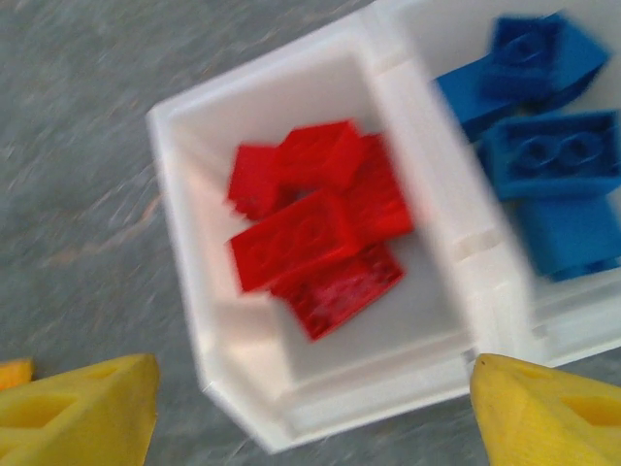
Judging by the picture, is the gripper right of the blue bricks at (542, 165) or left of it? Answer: left
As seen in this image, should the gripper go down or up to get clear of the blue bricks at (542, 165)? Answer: down
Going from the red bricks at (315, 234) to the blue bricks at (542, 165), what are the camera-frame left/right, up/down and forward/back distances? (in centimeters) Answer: right 9.9 centimetres; up 3.0 centimetres; back 1.8 centimetres
